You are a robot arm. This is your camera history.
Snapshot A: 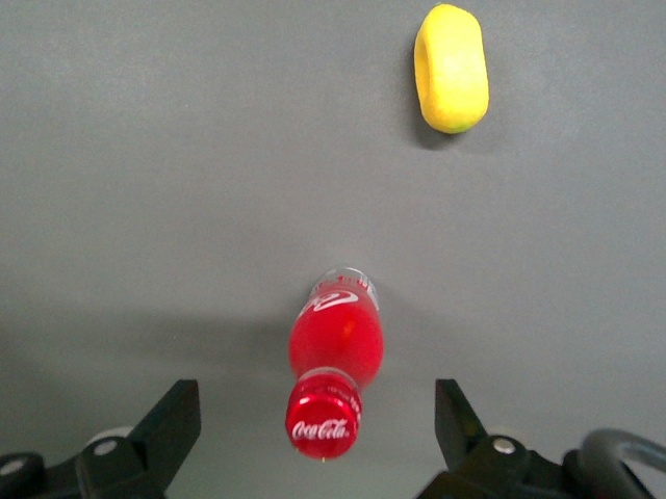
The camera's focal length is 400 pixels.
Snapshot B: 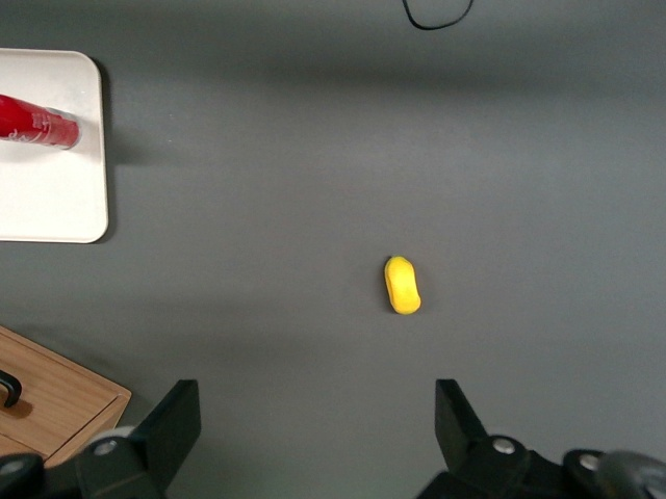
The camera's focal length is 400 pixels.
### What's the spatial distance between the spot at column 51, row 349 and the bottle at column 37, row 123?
~34.7 cm

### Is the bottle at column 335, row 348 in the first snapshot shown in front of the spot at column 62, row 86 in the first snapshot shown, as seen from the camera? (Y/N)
Y.

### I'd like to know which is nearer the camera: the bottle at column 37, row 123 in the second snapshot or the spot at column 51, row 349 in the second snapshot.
The bottle at column 37, row 123 in the second snapshot sits closer.

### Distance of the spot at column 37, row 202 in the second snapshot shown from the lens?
The spot at column 37, row 202 in the second snapshot shown sits about 58.5 cm away.

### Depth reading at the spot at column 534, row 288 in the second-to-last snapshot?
Looks like 32.4 cm.

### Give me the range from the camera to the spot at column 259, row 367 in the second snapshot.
It's about 63.2 cm away.

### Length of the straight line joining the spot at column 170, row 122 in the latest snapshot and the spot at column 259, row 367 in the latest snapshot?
~39.3 cm

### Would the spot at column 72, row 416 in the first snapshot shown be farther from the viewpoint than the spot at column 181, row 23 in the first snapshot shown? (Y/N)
Y.

